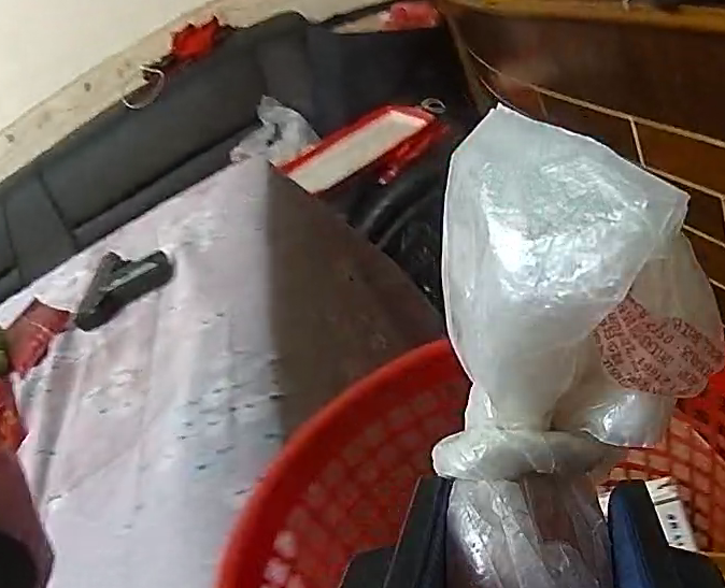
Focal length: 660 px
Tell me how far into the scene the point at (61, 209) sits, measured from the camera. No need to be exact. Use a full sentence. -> The distance between the lens and the point at (61, 209) is 1.66 m.
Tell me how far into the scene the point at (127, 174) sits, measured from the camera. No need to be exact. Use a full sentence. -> The distance between the lens and the point at (127, 174) is 1.65 m.
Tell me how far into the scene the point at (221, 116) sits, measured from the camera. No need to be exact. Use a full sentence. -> The distance between the lens and the point at (221, 116) is 1.63 m.
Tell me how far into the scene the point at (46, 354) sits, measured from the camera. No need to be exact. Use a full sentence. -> The distance between the lens and the point at (46, 354) is 0.63 m.
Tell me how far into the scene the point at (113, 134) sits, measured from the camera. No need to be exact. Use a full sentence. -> The distance between the lens and the point at (113, 134) is 1.65 m.
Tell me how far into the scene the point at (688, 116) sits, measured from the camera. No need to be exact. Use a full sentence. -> The distance between the lens and the point at (688, 116) is 0.48 m.
